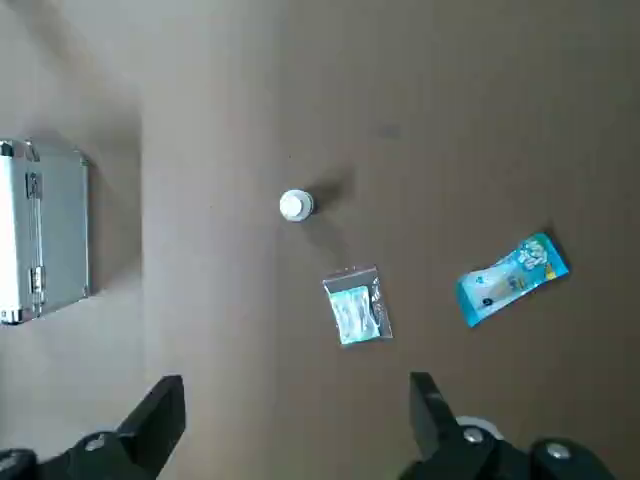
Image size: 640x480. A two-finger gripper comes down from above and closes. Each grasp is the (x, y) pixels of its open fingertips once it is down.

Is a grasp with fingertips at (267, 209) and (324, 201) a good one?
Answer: Yes

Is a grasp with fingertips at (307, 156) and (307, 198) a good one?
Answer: No

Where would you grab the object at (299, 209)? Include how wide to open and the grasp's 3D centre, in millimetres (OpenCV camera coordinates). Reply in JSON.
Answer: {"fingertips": [[293, 183], [299, 227]], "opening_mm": 63, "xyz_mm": [-36, -52, 562]}

